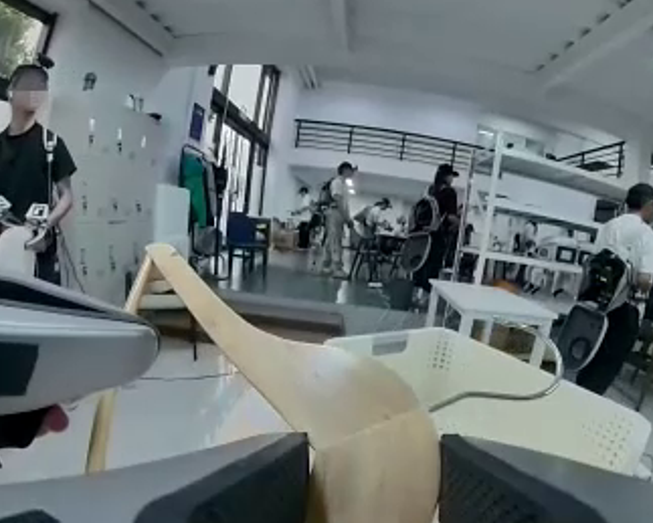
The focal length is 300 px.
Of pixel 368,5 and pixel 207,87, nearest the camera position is pixel 368,5.
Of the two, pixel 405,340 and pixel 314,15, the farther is pixel 314,15.
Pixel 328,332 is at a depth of 274 cm.
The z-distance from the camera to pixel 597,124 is 241 cm.
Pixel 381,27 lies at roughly 240 cm from the camera.
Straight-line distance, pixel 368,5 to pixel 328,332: 283 cm.
